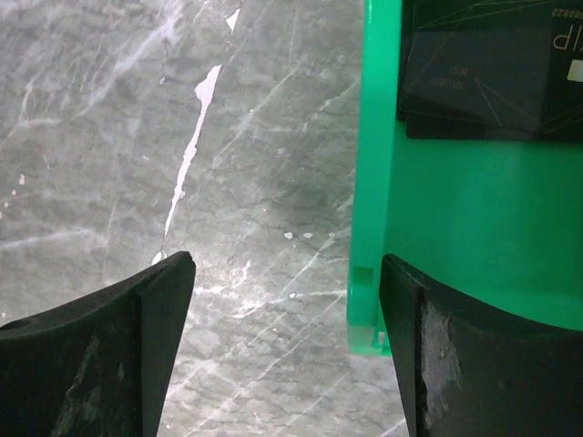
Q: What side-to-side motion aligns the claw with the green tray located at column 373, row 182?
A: 1.1 in right
